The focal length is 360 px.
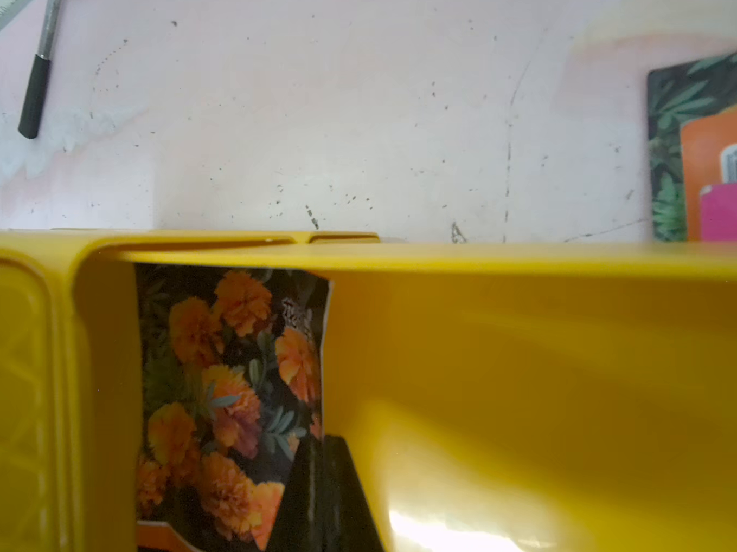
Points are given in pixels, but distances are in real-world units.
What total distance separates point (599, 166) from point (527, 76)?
4.5 centimetres

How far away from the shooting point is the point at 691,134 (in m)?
0.142

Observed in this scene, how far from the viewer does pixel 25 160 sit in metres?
0.350

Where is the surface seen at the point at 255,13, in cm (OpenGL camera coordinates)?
(-7.2, 15.5, -21.2)

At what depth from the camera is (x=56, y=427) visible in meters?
0.057

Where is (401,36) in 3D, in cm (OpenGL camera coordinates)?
(1.5, 11.2, -18.0)

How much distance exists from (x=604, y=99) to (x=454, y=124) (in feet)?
0.184

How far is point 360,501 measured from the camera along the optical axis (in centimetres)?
7.5

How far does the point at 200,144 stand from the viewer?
24.0 centimetres

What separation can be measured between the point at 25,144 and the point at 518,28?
48.5 centimetres

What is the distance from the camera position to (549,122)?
0.160 metres

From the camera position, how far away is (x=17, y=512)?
0.174 ft

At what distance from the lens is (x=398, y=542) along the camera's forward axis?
0.187 meters

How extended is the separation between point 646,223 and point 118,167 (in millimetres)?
350

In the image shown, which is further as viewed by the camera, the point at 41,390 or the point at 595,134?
the point at 595,134

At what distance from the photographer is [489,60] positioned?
0.166m

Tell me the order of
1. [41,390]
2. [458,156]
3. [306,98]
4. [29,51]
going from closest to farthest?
[41,390] → [458,156] → [306,98] → [29,51]

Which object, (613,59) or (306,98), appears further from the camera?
(306,98)

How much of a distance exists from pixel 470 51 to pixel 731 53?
8.6 centimetres

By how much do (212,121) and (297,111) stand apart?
0.234 feet

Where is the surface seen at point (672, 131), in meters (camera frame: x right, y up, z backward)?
(0.108, 0.049, -0.145)

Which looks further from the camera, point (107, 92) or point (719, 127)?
point (107, 92)

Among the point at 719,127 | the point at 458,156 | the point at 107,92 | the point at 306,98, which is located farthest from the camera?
the point at 107,92
